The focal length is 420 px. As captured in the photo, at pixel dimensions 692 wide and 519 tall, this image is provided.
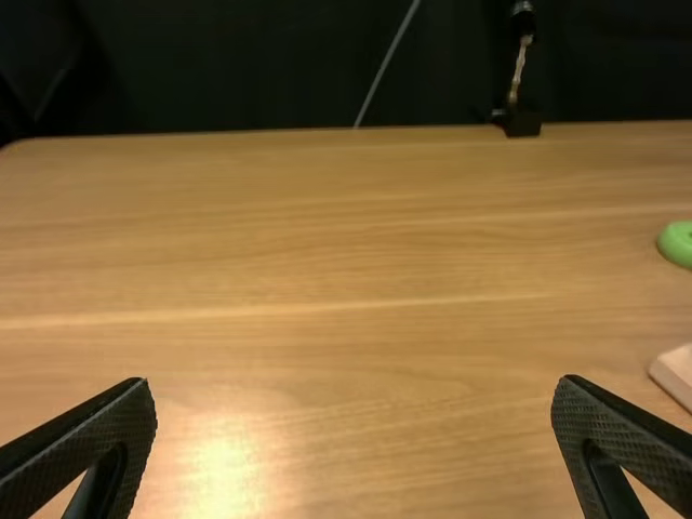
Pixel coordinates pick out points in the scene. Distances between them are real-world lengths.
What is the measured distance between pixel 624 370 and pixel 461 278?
4.90 inches

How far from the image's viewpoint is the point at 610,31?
2.155 feet

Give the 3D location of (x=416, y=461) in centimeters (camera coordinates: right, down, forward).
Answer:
(3.5, 10.7, 22.0)

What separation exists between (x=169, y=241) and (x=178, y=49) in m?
0.356

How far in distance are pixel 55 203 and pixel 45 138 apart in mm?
262

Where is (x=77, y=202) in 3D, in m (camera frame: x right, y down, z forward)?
(-0.280, -0.056, 0.431)

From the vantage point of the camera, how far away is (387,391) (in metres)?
0.254

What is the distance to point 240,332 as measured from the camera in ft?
0.957

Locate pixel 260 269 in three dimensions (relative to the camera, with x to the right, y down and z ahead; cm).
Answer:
(-7.3, 1.0, 34.6)

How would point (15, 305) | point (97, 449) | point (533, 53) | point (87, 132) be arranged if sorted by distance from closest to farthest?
point (97, 449)
point (15, 305)
point (87, 132)
point (533, 53)

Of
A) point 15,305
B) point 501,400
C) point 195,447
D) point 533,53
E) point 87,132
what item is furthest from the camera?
point 533,53

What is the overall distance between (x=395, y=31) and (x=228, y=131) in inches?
11.21

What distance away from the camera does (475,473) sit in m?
0.215

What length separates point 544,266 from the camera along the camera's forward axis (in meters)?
0.349

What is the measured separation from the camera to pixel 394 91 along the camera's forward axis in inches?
25.35

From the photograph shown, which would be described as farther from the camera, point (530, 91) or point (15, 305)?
point (530, 91)

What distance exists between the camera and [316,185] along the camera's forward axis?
18.17 inches

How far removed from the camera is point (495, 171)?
0.488 meters

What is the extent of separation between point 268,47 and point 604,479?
64.4 centimetres

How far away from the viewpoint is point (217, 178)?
0.473 meters

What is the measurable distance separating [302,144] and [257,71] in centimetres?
15.3

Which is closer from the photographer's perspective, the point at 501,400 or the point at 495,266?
the point at 501,400

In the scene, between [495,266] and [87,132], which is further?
[87,132]
